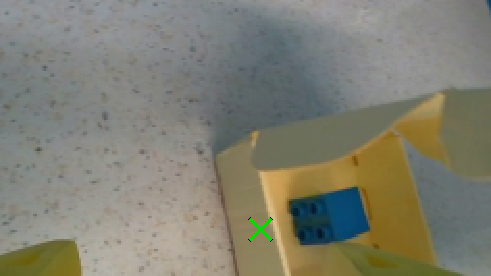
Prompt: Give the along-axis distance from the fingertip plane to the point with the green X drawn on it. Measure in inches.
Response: 3.8 in

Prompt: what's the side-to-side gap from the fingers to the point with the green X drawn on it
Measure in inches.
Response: Right: 1.3 in

